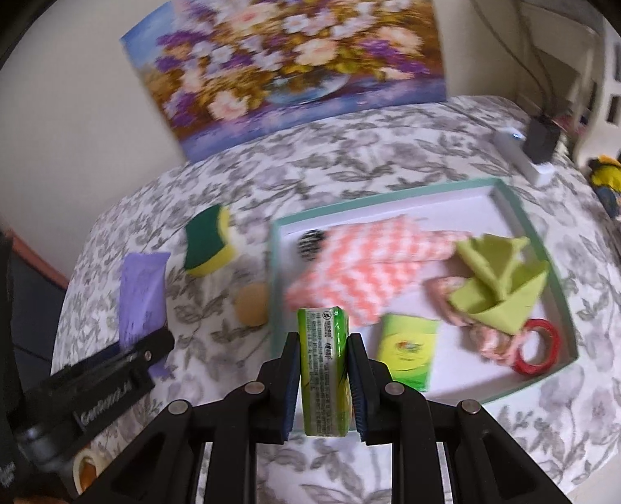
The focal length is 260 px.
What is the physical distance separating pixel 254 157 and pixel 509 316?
0.469 m

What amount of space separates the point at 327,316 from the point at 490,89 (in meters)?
0.673

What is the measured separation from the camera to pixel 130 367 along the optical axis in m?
0.090

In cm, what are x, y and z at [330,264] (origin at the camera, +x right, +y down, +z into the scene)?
(1.5, 1.0, 19.2)

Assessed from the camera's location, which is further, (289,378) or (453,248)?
(453,248)

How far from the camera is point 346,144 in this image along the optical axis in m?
0.396

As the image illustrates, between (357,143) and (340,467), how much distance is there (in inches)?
17.17

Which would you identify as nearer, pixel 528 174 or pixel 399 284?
pixel 399 284

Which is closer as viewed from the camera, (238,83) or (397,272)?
(397,272)

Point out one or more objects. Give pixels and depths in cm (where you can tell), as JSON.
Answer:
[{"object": "folded green cloth", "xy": [498, 279], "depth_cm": 16.8}, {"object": "pink-and-white cloth", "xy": [357, 266], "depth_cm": 19.7}, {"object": "black plug", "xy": [531, 151]}, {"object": "red ring", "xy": [538, 345]}, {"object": "dark scrubber", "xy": [311, 241], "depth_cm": 23.9}, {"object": "round tan sponge", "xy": [252, 304], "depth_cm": 26.7}]

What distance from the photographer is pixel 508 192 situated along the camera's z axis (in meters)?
0.234

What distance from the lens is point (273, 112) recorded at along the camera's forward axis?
0.461m

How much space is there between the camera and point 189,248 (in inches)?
13.14

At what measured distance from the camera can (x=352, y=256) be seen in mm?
188

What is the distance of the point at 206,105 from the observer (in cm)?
44.0

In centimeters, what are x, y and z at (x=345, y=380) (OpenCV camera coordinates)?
(1.5, 5.7, 10.3)

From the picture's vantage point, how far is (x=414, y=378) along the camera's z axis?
174 millimetres

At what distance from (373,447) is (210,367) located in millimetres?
198
